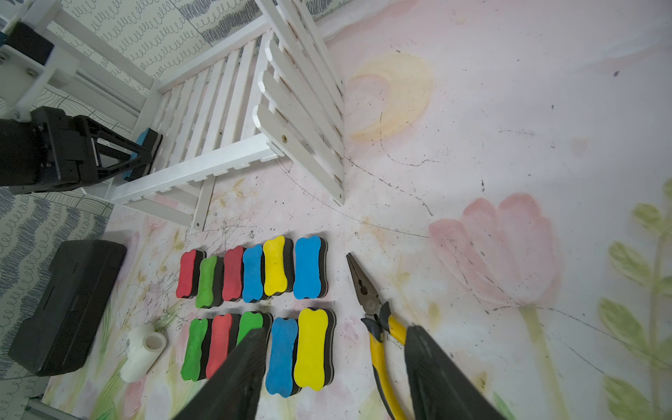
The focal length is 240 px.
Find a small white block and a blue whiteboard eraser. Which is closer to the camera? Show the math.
Small white block: at (144, 348), depth ≈ 35.1 cm
Blue whiteboard eraser: at (145, 140), depth ≈ 31.3 cm
Depths: 31.3 < 35.1
Closer to the camera: blue whiteboard eraser
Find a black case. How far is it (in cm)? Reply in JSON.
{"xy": [68, 305], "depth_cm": 44.9}
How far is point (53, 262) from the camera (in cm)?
53.4
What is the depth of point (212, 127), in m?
0.280
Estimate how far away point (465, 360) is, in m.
0.208
